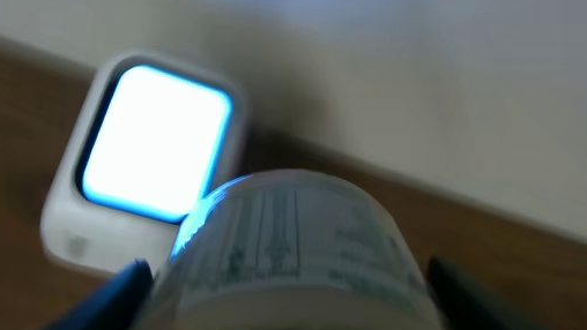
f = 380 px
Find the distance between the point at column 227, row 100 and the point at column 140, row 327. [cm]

15.0

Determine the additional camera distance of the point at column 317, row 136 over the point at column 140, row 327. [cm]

24.9

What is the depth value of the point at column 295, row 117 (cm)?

29.5

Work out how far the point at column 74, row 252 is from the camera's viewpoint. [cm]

16.6

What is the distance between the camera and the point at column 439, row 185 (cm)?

33.5

